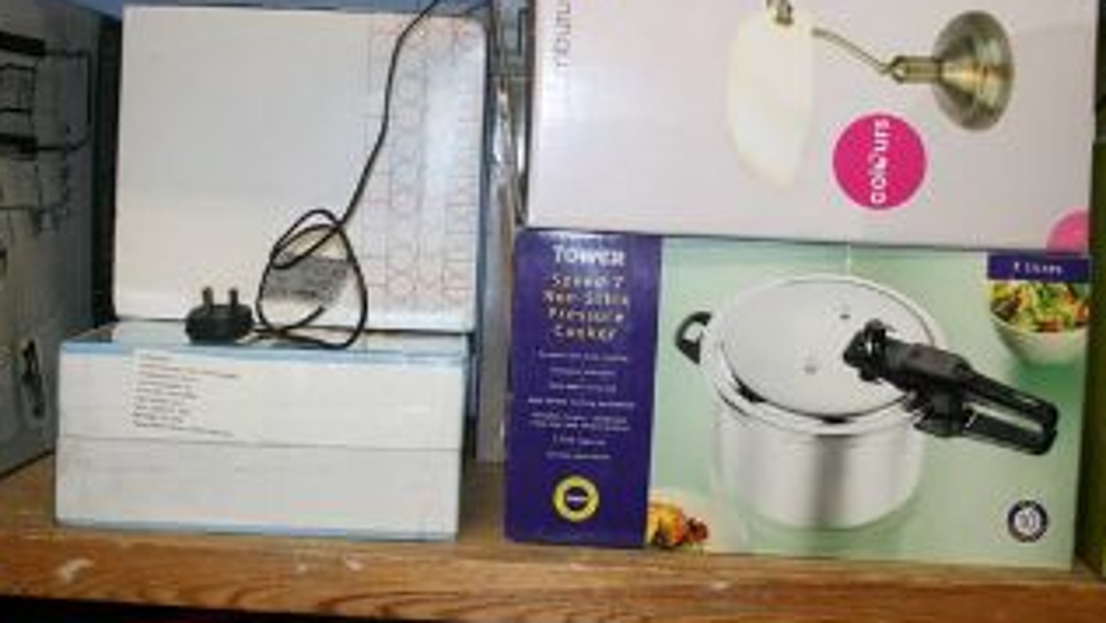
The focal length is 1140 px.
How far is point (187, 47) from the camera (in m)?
1.04
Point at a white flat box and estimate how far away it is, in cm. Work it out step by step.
Location: (806, 92)
Edges: (533, 71), (1086, 113)
Apparent size = √((1086 − 533)² + (113 − 71)²) = 555 px
Actual size ≈ 41.7 cm
Distance from the camera = focal length × actual size / apparent size = 1140 × 41.7 / 555 = 85.7 cm
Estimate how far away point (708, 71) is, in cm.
85.4
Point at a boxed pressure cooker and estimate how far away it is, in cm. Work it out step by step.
Location: (799, 400)
Edges: (512, 386), (1079, 414)
Apparent size = √((1079 − 512)² + (414 − 386)²) = 568 px
Actual size ≈ 43.0 cm
Distance from the camera = focal length × actual size / apparent size = 1140 × 43.0 / 568 = 86.3 cm
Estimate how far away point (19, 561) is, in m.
0.85
